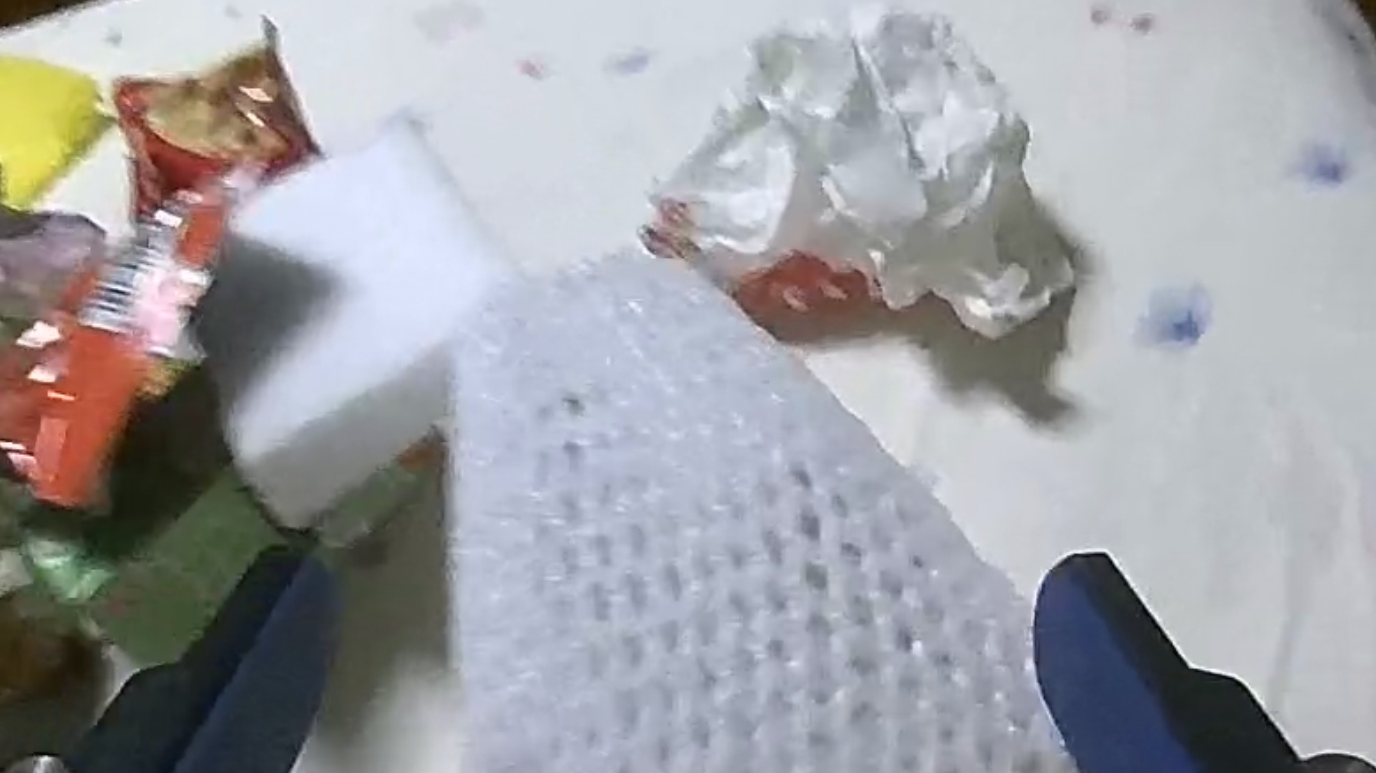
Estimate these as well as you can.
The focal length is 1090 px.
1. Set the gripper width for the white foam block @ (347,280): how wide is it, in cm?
About 5.7 cm.
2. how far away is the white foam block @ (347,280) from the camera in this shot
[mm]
That's 192 mm.
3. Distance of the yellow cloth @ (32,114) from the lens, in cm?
40.7 cm.
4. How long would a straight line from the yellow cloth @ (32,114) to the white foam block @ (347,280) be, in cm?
Somewhere around 31.4 cm.
